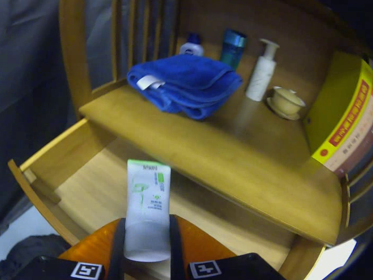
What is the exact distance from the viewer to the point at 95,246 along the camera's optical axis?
0.250ft

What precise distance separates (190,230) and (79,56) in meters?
0.279

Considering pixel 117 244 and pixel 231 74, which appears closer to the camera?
pixel 117 244

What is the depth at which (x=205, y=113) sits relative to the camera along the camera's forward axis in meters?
0.287

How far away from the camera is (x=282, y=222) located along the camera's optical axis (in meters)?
0.199

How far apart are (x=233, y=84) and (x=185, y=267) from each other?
1.072 feet

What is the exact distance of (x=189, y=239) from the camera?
0.096 meters

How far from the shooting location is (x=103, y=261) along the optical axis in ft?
0.203

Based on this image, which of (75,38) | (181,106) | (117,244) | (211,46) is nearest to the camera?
(117,244)

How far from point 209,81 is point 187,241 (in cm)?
29.6

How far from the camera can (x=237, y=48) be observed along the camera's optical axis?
0.374 meters

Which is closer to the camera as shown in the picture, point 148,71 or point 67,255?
point 67,255

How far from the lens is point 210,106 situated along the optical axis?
0.955ft

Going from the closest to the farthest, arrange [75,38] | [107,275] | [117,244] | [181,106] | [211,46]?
[107,275]
[117,244]
[75,38]
[181,106]
[211,46]

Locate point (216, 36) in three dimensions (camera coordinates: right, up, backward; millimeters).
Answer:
(99, 320, -391)

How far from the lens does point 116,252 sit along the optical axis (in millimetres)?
73

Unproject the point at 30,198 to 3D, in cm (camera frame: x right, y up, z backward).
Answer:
(-19.9, -8.7, -14.7)

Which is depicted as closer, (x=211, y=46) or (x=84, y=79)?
(x=84, y=79)

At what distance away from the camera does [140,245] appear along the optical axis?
95mm

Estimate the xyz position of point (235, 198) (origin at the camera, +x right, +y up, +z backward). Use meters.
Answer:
(0.071, -0.090, -0.225)

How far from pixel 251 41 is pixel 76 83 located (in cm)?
42.4

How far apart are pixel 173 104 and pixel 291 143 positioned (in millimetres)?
275

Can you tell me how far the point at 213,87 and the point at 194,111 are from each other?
0.210 feet
